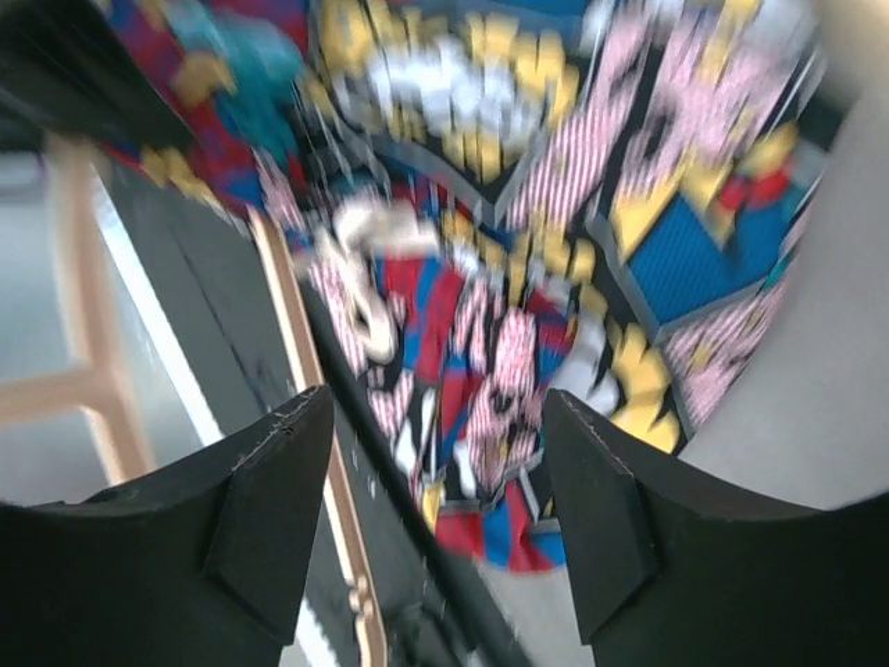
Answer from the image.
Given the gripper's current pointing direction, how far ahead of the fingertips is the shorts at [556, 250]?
Approx. 0.156 m
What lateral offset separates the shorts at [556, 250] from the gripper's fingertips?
Right by 0.065 m
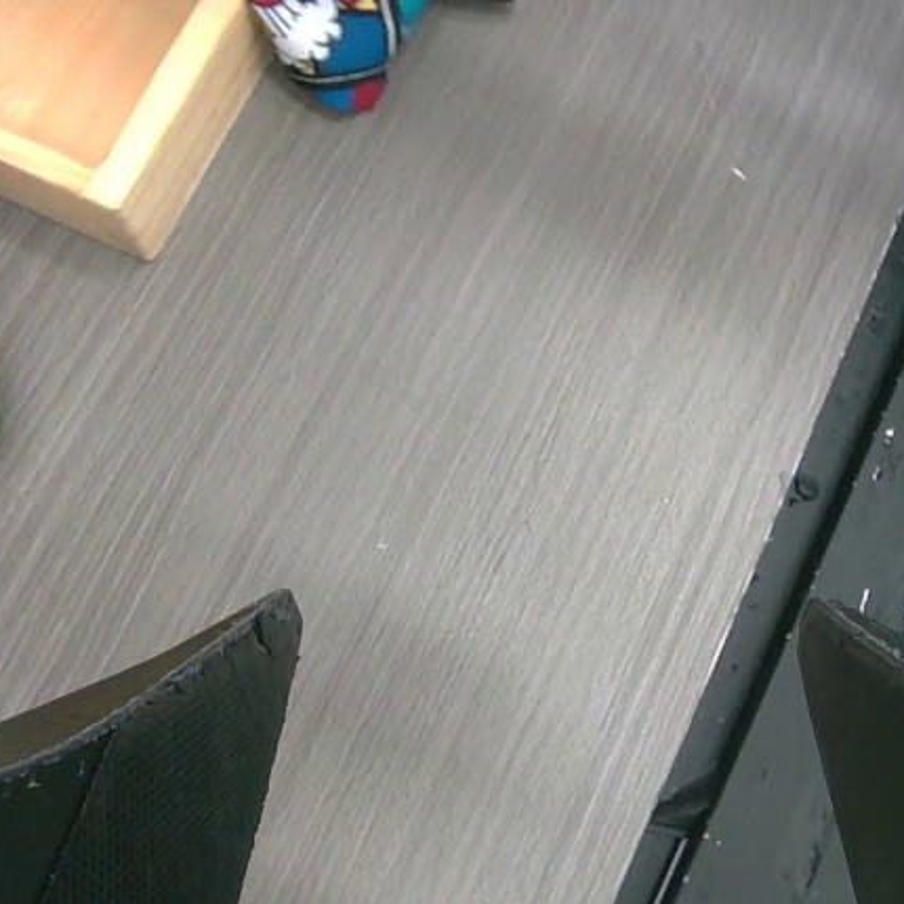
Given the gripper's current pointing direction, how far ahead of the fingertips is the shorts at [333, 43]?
Approx. 0.343 m
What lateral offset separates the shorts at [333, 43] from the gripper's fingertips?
Left by 0.110 m
